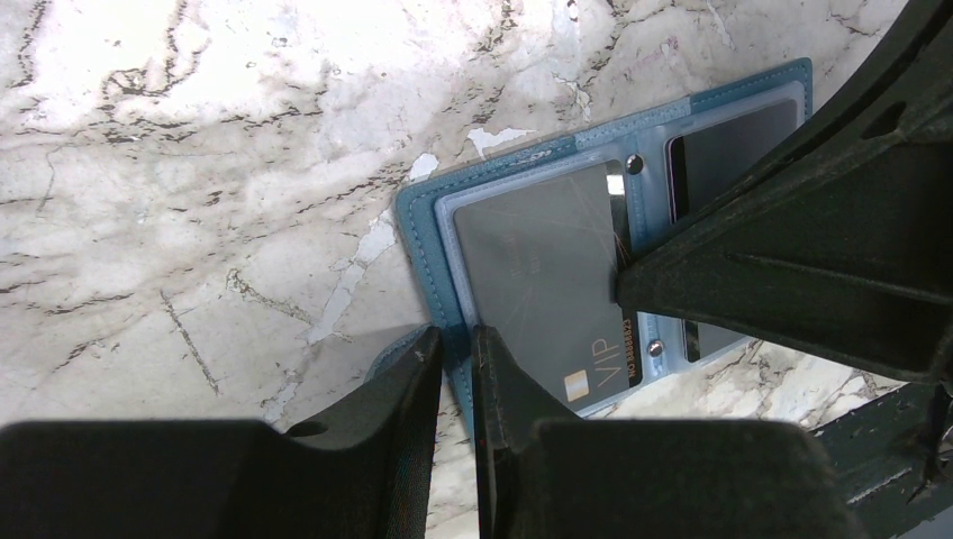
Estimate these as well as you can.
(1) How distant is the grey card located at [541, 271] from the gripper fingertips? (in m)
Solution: 0.034 m
